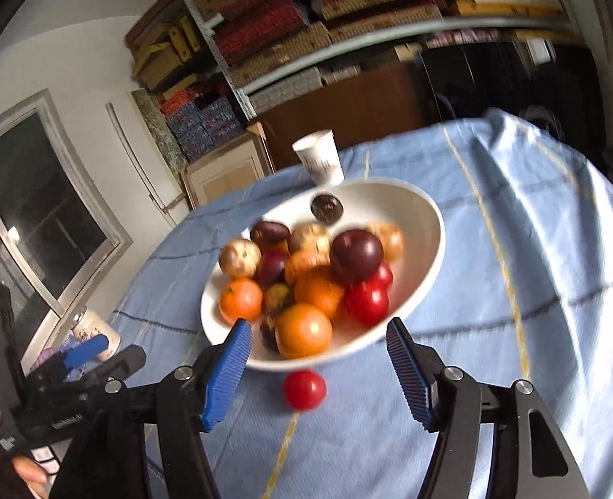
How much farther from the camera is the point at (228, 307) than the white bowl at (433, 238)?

3.0 centimetres.

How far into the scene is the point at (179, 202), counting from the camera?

About 155.8 centimetres from the camera.

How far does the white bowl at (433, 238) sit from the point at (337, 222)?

About 13.0 centimetres, straight-line.

